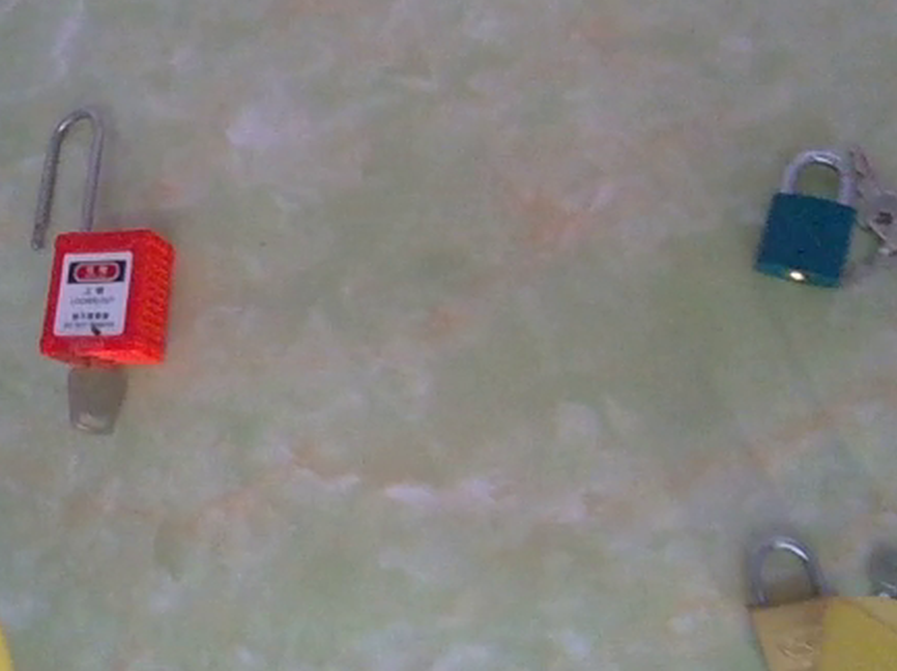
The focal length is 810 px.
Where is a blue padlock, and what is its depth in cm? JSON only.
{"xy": [808, 228], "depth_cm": 24.6}
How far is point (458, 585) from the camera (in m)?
0.253
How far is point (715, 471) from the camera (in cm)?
24.5
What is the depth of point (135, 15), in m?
0.333
